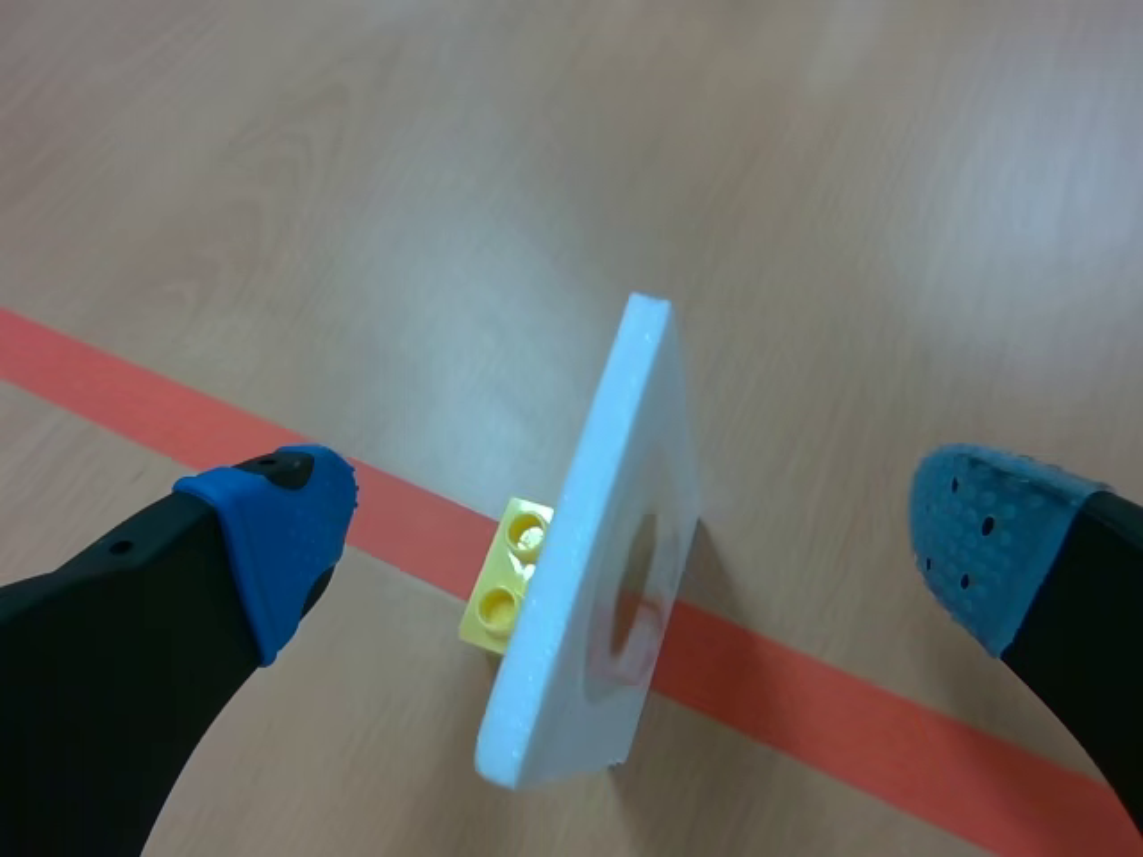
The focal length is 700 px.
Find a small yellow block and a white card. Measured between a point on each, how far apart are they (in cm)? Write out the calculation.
Small yellow block: pixel (509, 563), depth ≈ 15.0 cm
White card: pixel (561, 632), depth ≈ 7.4 cm
Gap across the image ≈ 1.4 cm
Depth gap = 15.0 − 7.4 = 7.6 cm
Total distance = √(gap across the image² + depth gap²) = √(1.4² + 7.6²) = 7.7 cm
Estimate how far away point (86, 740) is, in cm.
6.5
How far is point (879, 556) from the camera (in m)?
0.156
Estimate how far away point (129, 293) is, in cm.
22.9
